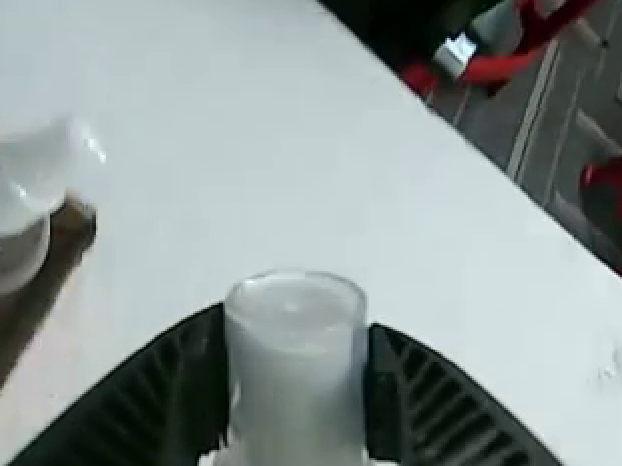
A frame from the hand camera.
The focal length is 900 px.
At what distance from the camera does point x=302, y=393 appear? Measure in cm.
12.6
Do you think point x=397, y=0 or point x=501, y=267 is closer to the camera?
point x=501, y=267
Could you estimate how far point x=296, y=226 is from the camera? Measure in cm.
50.2
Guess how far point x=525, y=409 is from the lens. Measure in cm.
54.1
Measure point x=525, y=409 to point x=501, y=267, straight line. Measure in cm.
9.1
